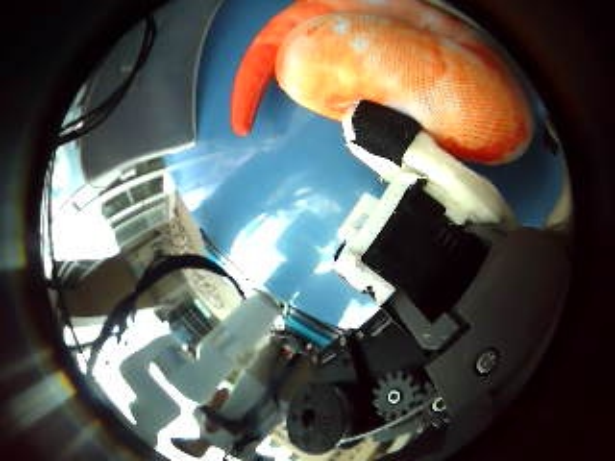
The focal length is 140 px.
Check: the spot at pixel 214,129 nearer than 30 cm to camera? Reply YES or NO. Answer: YES.
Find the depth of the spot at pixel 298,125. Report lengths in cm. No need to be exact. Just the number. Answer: 8
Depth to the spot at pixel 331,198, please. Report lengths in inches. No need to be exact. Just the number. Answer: 4
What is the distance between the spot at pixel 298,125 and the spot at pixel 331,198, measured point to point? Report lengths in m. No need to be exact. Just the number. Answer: 0.05
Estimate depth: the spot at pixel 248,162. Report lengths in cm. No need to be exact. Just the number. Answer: 11
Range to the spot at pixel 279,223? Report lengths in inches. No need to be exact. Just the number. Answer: 5
